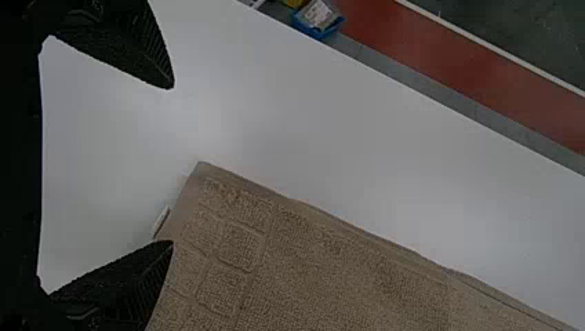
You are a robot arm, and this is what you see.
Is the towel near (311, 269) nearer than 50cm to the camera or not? Yes
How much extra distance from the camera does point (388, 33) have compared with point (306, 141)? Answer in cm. 183cm
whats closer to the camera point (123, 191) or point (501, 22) Point (123, 191)
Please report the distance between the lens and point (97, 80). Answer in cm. 26cm
